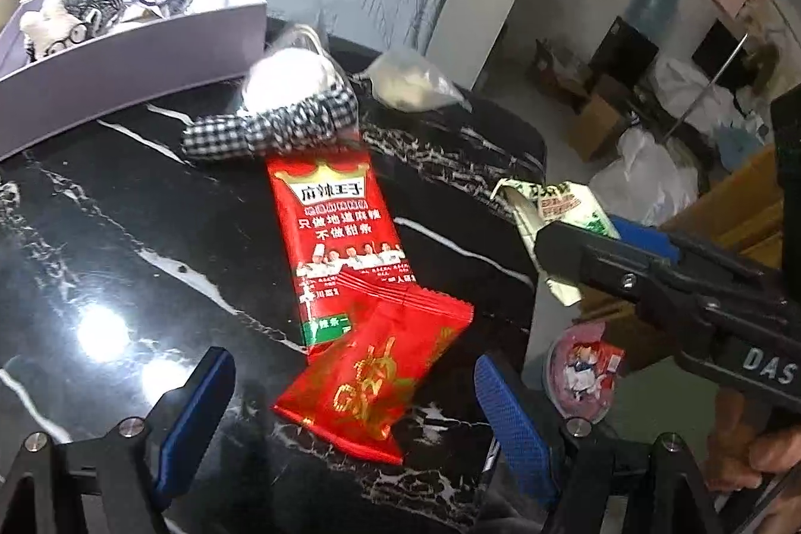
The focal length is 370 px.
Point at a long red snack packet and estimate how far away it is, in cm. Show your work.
Pixel: (335, 238)
Endpoints: (287, 258), (398, 234)
Size in the image = sqrt((398 - 287)^2 + (258 - 234)^2) = 114 px
Actual size ≈ 5.4 cm
Distance from the camera = focal length * actual size / size in the image = 370 * 5.4 / 114 = 17.5 cm
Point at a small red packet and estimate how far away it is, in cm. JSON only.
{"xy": [376, 380], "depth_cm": 11.4}
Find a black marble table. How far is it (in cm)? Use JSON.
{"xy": [55, 238], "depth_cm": 14.6}
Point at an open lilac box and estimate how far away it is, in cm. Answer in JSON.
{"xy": [126, 53], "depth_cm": 17.3}
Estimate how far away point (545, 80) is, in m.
1.901
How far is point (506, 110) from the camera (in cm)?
29.3
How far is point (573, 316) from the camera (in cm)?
110.3
